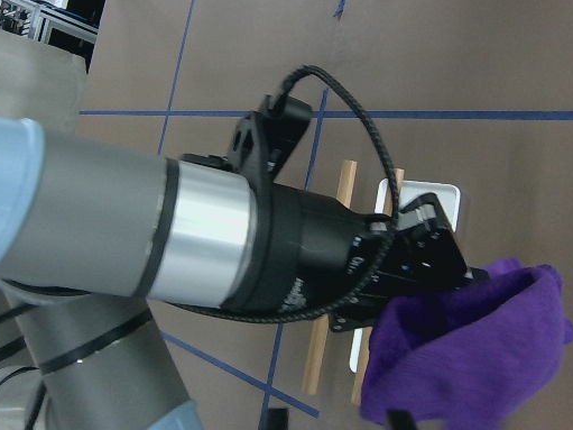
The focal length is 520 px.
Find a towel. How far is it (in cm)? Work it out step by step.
Position in the image: (470, 356)
Opposite edges: (369, 344), (566, 344)
Size in pixels = 566 - 369 = 197 px
Physical size ≈ 12.8 cm
Depth = focal length · physical size / size in pixels = 520 · 12.8 / 197 = 33.8 cm
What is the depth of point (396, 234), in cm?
32.3
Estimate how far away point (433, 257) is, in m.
0.332
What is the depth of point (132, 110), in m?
1.155
